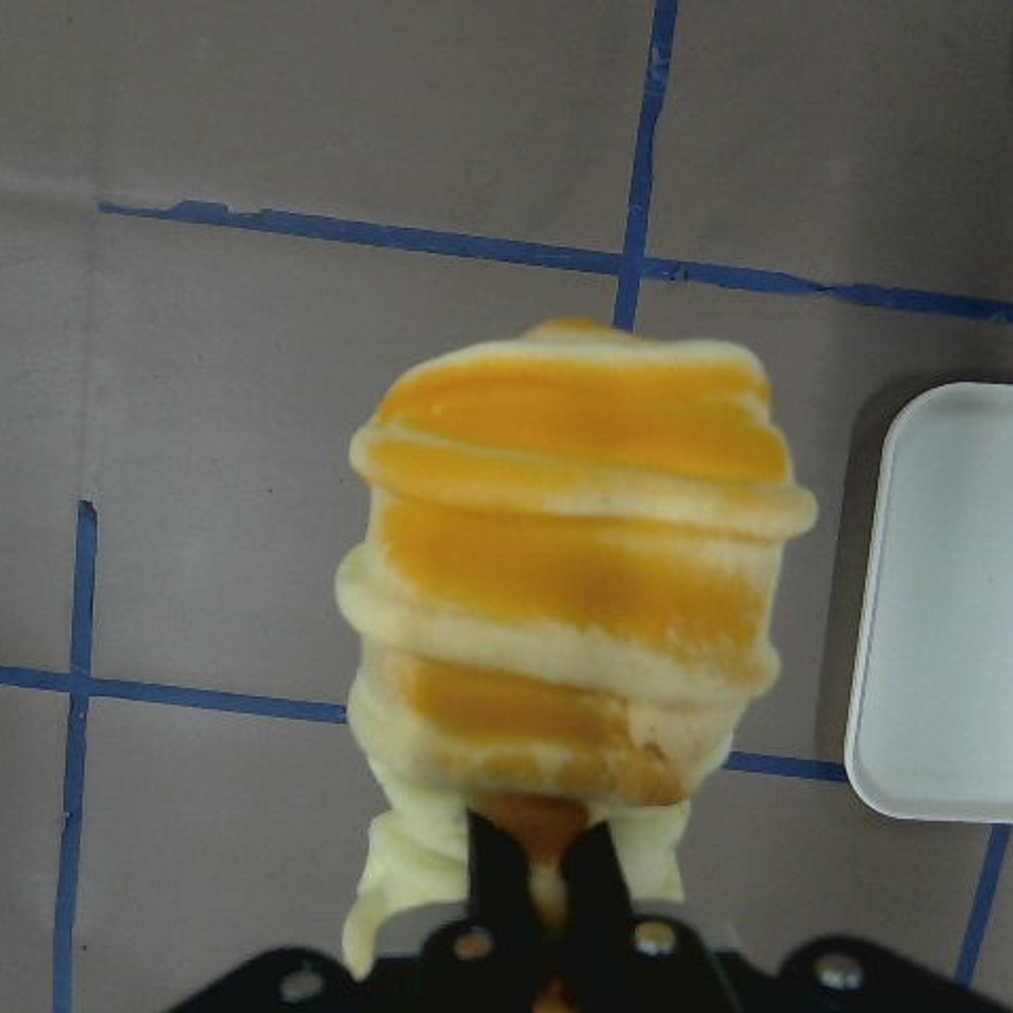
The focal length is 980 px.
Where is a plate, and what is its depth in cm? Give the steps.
Pixel: (990, 716)
Endpoints: (989, 385), (989, 822)
Size in the image = 822 - 385 = 437 px
True size ≈ 22.4 cm
Depth = focal length * true size / size in the image = 980 * 22.4 / 437 = 50.2 cm
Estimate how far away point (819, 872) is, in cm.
51.6
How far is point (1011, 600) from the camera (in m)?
0.486
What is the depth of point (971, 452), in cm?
47.3
